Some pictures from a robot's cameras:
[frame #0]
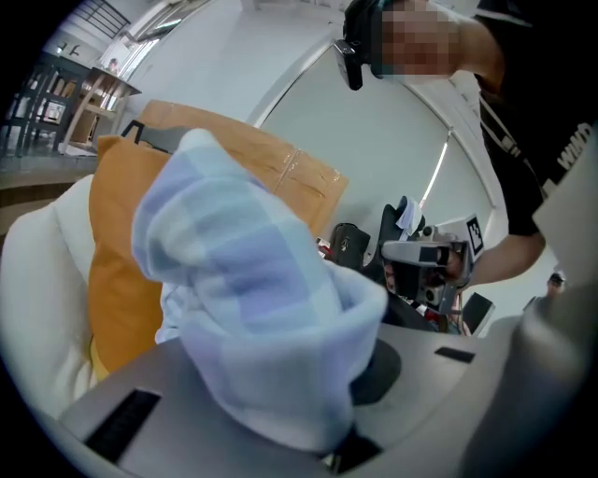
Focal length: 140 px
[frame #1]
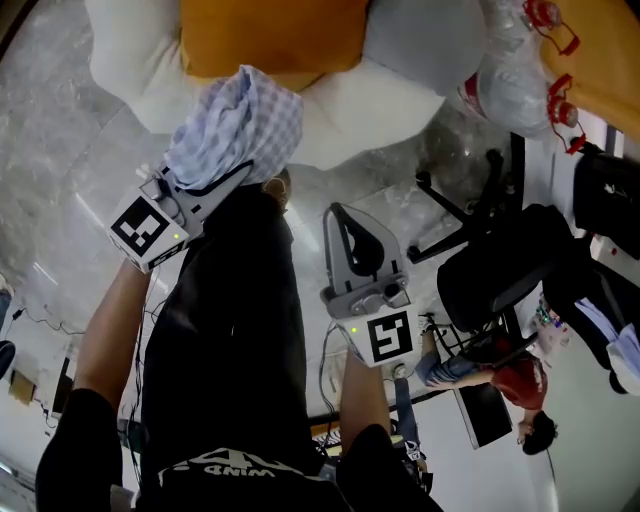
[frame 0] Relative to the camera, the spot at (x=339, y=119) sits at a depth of 985 mm.
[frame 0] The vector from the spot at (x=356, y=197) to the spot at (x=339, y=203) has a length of 170 mm.
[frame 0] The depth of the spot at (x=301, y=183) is 893 mm.
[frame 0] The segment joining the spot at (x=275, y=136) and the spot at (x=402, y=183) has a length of 1232 mm.
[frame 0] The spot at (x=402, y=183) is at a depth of 1162 mm.
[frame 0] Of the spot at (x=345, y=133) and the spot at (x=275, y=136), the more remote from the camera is the spot at (x=345, y=133).
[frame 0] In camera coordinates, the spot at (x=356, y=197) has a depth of 1182 mm.
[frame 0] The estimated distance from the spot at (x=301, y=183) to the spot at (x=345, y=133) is 687 mm.
